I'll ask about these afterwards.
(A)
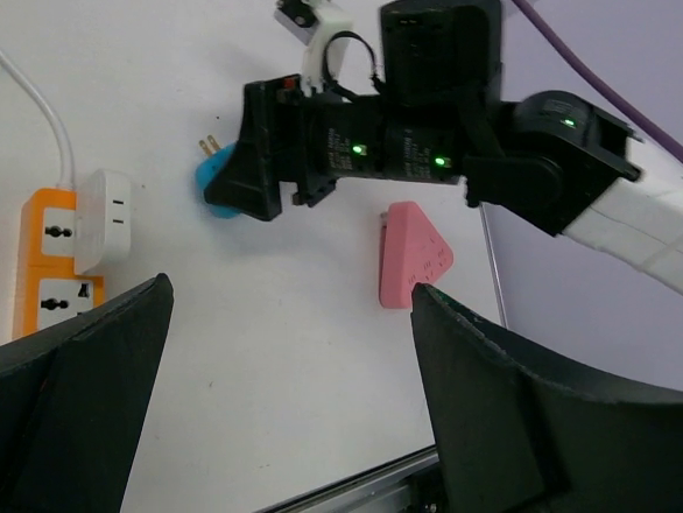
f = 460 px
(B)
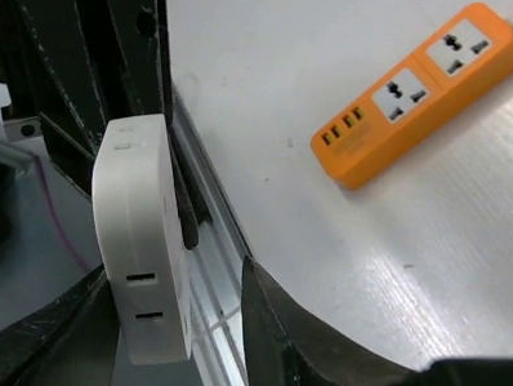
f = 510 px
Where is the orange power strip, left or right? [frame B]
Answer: right
